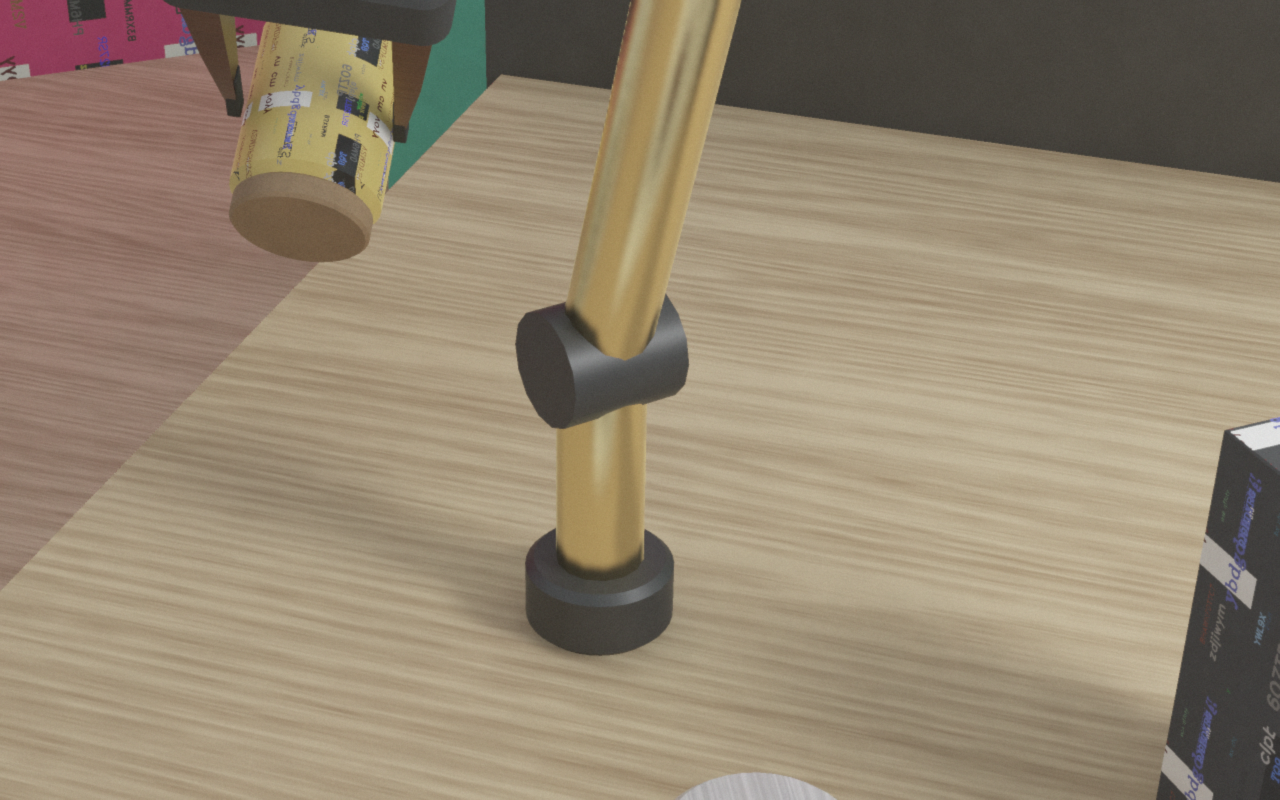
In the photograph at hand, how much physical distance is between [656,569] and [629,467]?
6.1cm

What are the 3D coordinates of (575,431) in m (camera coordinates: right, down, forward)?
(-0.029, 0.014, 0.951)

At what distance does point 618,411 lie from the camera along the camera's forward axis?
3.097ft

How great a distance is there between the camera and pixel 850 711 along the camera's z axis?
3.170 ft

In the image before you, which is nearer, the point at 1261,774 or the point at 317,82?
the point at 1261,774

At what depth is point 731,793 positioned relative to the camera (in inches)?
29.63

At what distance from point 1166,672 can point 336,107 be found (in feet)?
1.68

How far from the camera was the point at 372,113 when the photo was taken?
3.783 feet

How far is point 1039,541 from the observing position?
1084mm

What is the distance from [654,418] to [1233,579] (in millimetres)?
416

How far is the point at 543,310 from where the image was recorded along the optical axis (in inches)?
36.70

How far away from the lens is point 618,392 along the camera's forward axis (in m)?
0.93

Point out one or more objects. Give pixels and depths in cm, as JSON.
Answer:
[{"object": "jar", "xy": [314, 144], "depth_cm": 112.8}]

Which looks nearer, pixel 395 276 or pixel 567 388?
pixel 567 388

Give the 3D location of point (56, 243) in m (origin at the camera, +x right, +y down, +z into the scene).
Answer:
(-0.789, -0.212, 2.908)

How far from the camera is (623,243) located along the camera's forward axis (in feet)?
2.88

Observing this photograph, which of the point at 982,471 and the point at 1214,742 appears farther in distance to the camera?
the point at 982,471

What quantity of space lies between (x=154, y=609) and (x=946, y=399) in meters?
0.45
